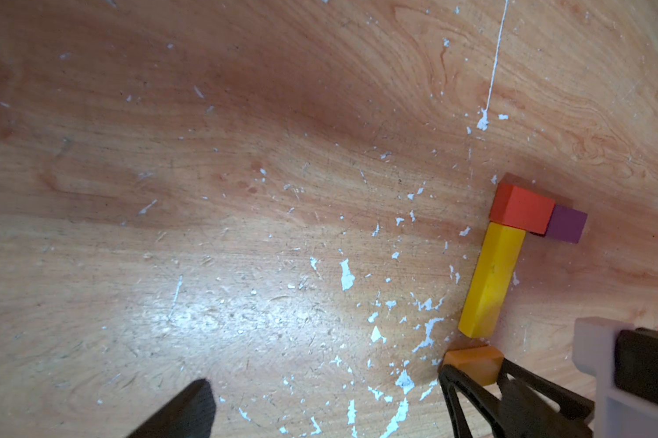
Left of the end effector or right of it, where's the purple block @ (568, 220)?
Answer:
right
Does the end effector need a leftward or rightward shift to align with the orange block @ (521, 209)?
Answer:
right
left or right for the yellow bar @ (504, 238)
Answer:
right
The yellow bar @ (504, 238) — depth? Use inches.
Answer:
9.1 inches
